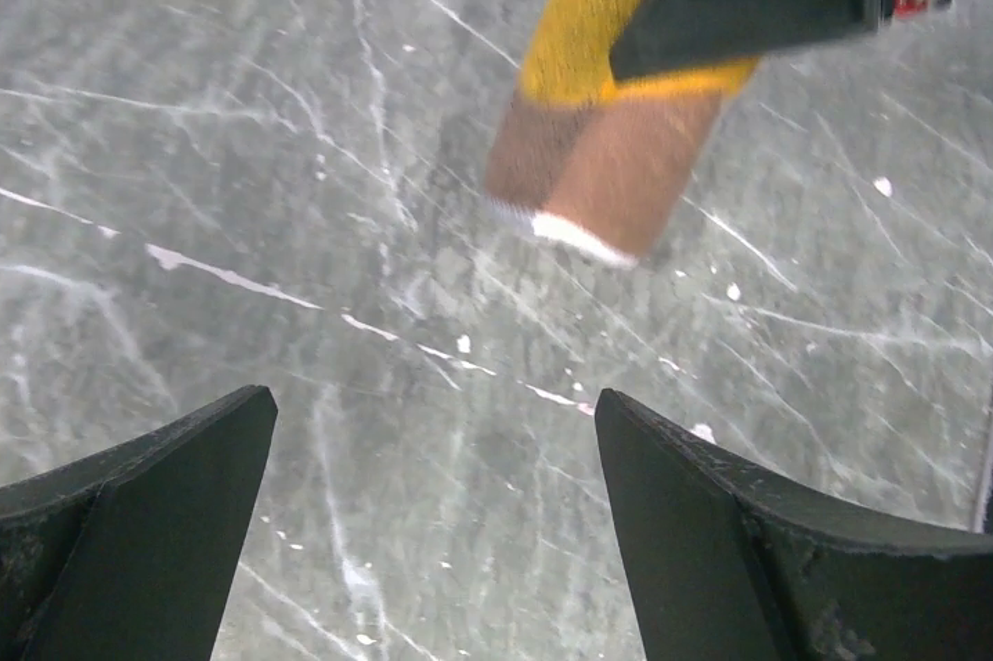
### Does the TCP fall short of the towel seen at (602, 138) after 8cm along its heading?
Yep.

### Relative to my fingertips, how far to the side is the towel (cm)?
Taken left-right from the claw, the towel is located 5.7cm right.

